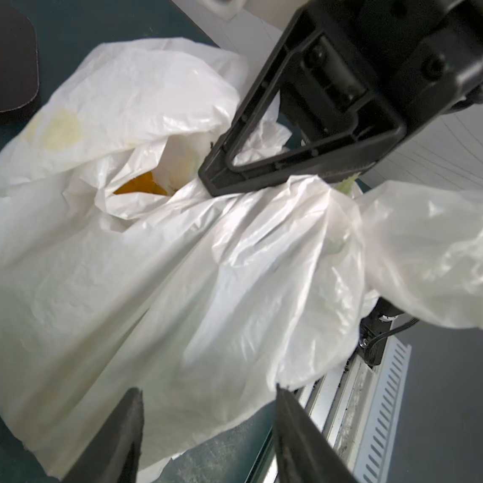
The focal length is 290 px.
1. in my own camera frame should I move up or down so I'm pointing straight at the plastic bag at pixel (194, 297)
Nudge it up.
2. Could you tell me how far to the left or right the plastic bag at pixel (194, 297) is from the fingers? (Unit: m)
Maybe 0.005 m to the left.
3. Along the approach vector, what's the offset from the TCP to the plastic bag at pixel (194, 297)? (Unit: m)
0.024 m.
